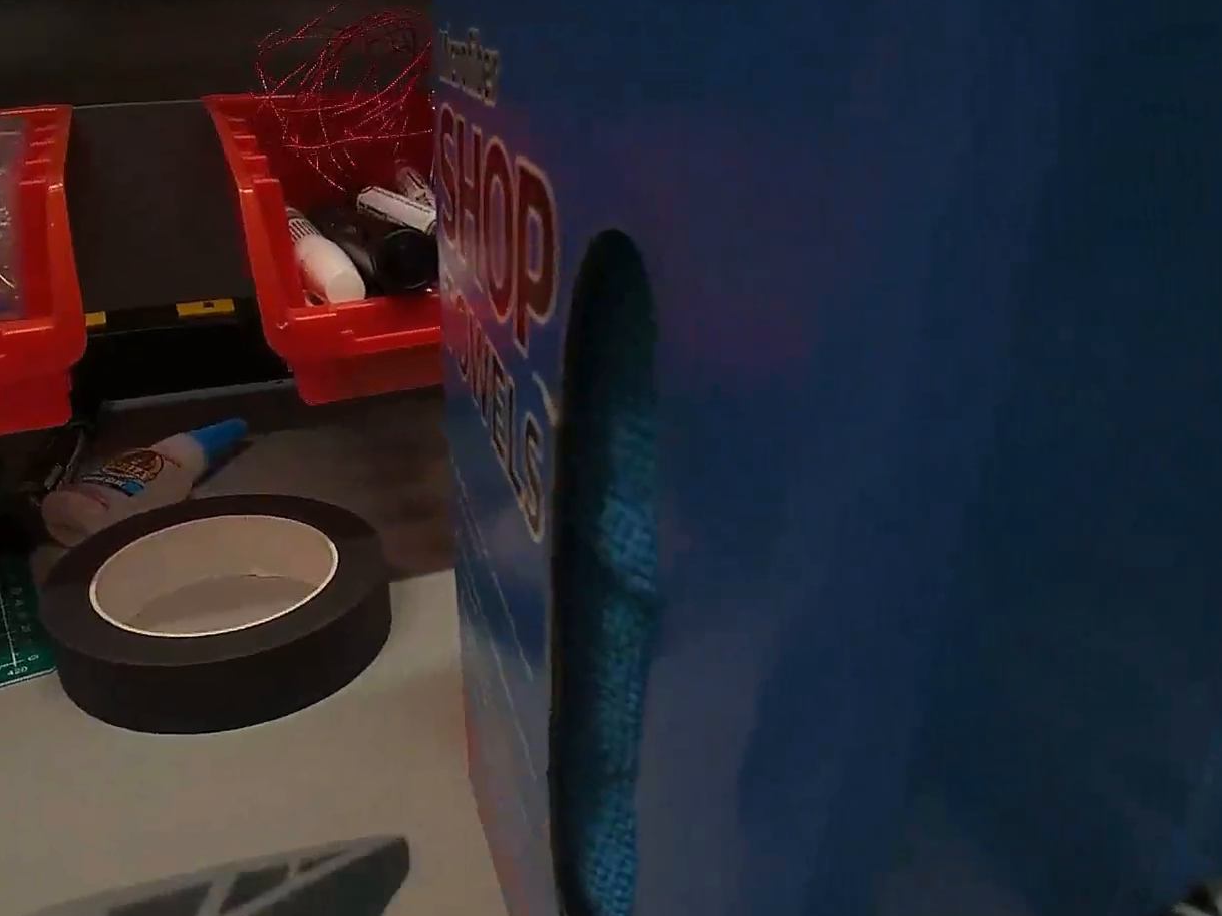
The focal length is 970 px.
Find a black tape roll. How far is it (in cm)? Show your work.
Pixel: (164, 634)
Edge pixels: (57, 657), (385, 565)
Apparent span = √((385 - 57)² + (657 - 565)²) = 341 px
Actual span ≈ 10.3 cm
Depth = focal length × actual span / apparent span = 970 × 10.3 / 341 = 29.3 cm
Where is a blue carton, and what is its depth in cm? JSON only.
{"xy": [1154, 150], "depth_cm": 4.5}
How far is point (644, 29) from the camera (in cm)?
7.5
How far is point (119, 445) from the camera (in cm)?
43.8
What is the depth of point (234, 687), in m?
0.280
